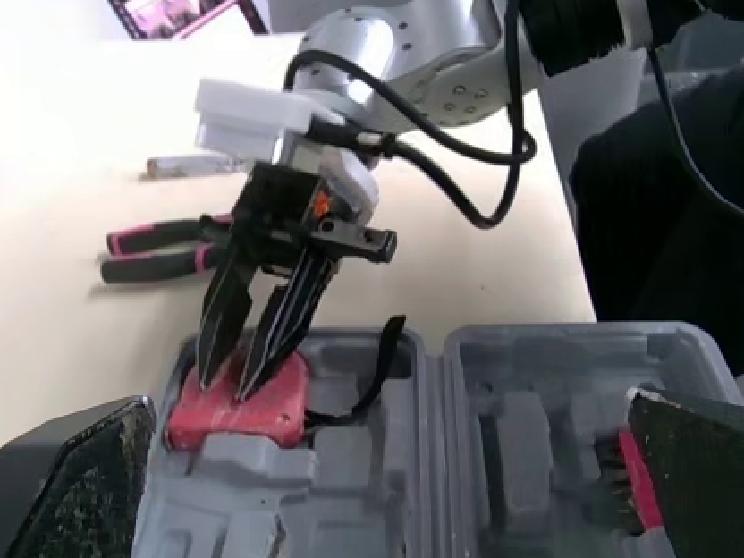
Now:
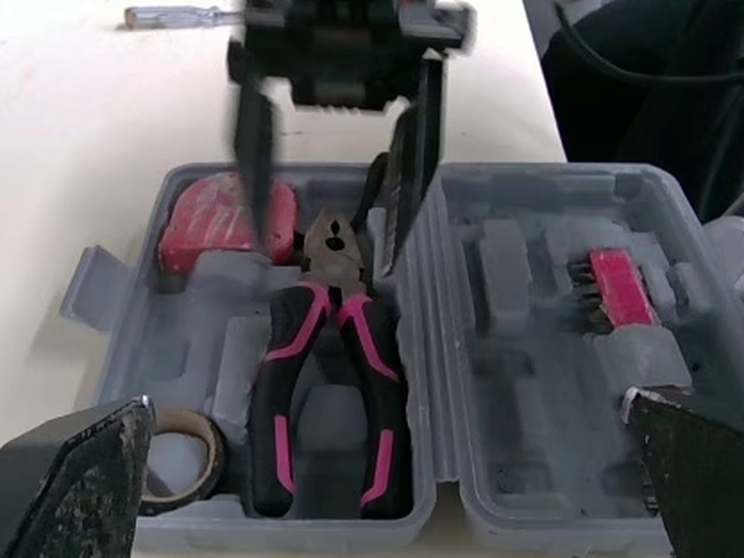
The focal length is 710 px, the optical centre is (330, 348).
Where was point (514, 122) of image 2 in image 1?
[541, 274]
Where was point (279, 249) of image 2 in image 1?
[288, 431]
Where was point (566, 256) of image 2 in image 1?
[592, 435]
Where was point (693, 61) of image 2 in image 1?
[740, 160]
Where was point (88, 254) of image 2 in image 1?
hidden
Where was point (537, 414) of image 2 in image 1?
out of view
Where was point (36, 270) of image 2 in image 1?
hidden
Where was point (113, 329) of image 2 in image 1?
hidden
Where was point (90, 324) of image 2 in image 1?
hidden
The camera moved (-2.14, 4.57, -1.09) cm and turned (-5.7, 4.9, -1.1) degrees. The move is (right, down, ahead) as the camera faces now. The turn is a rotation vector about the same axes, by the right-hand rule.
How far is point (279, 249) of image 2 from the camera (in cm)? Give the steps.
In image 1: (288, 431)
Lens distortion: small
Corrected for the turn = (288, 431) rotated by (5.7, -4.9, 1.1) degrees = (226, 359)
Parallax in y = 359 - 249 = 110 px
Pixels from centre = 359 - 348 = 11 px
Depth = (focal length × move down - pixels from centre × move ahead) / parallax = (710 × 4.57 - 11 × (-1.09)) / 110 = (3244.7 - (-11.99)) / 110 = 3256.69 / 110 = 29.6 cm
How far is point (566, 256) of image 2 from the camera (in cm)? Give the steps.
In image 1: (592, 435)
Lens distortion: small
Corrected for the turn = (592, 435) rotated by (5.7, -4.9, 1.1) degrees = (522, 367)
Parallax in y = 367 - 256 = 111 px
Pixels from centre = 367 - 348 = 19 px
Depth = (focal length × move down - pixels from centre × move ahead) / parallax = (710 × 4.57 - 19 × (-1.09)) / 111 = (3244.7 - (-20.71)) / 111 = 3265.41 / 111 = 29.4 cm
